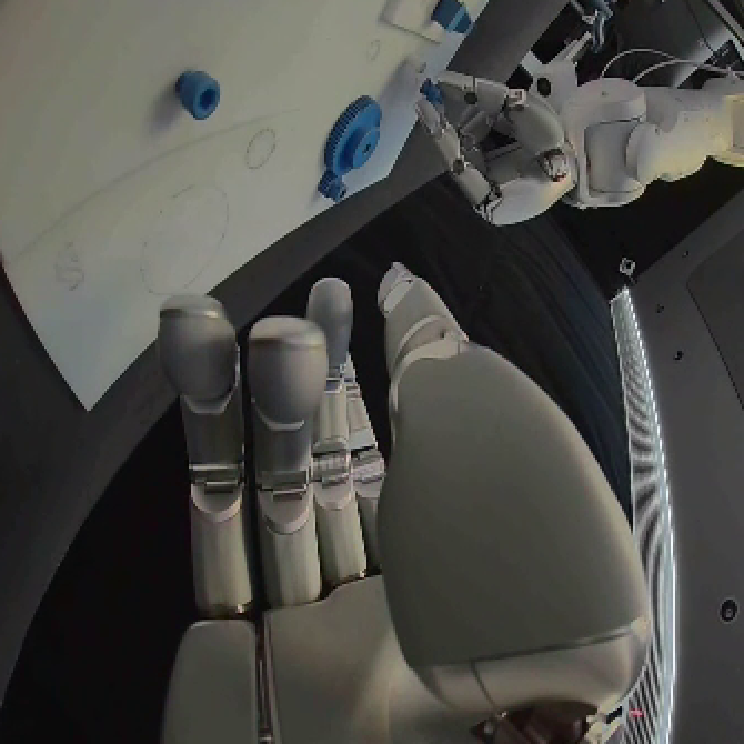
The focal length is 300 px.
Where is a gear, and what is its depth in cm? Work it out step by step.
Position in the image: (354, 136)
Edges: (324, 197), (372, 101)
Size in the image = √((372 - 324)² + (197 - 101)²) = 107 px
True size ≈ 7.7 cm
Depth = focal length × true size / size in the image = 300 × 7.7 / 107 = 21.6 cm
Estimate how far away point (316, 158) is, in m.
0.20
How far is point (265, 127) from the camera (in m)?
0.13
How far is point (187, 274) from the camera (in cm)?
15.5
